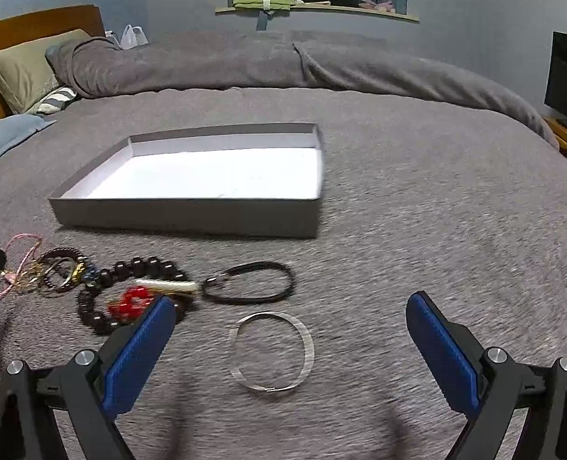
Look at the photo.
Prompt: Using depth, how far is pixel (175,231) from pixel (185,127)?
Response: 0.330 m

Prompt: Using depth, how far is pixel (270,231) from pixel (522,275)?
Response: 0.218 m

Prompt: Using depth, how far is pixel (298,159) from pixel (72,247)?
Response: 0.279 m

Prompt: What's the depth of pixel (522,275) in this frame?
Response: 0.176 m

